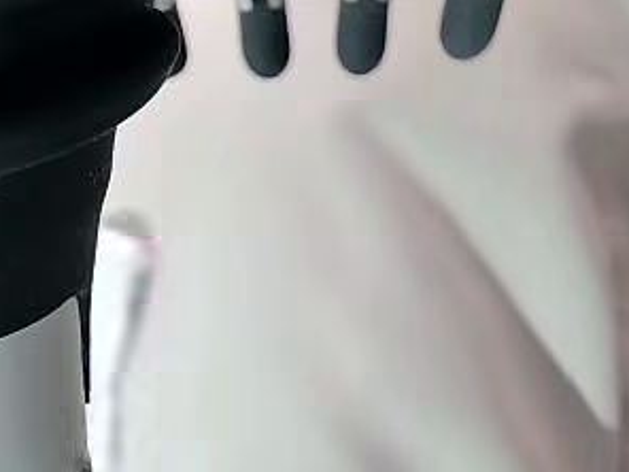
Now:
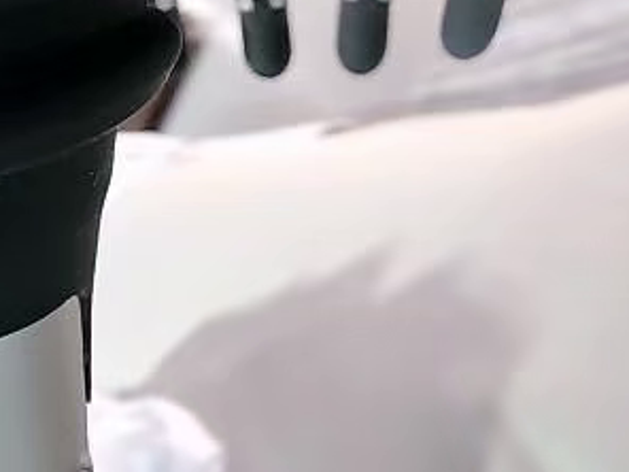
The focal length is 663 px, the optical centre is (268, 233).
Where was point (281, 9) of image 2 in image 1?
on the gripper
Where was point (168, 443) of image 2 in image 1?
hidden
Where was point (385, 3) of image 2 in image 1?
on the gripper
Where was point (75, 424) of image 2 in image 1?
on the gripper
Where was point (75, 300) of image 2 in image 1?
on the gripper
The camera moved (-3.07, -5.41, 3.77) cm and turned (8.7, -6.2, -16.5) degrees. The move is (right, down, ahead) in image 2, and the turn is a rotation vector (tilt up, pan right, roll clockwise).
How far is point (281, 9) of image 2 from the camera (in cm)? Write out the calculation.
Match in image 1: it moves with the camera, so can't triangulate
Estimated depth ≈ 16.0 cm
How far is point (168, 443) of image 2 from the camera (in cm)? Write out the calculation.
Match in image 1: hidden, so can't triangulate
Estimated depth ≈ 35.5 cm
